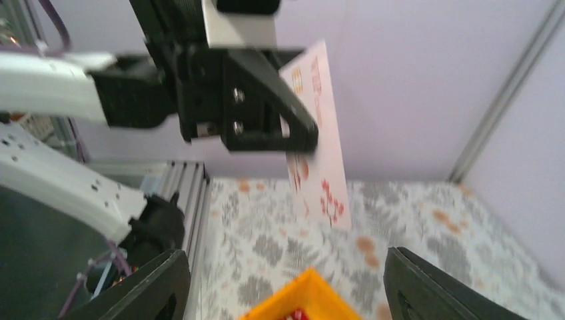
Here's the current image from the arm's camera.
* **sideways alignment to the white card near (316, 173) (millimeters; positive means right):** 13
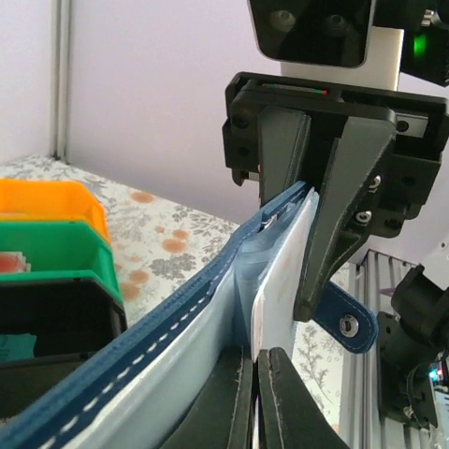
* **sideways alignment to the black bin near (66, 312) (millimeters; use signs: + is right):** -216
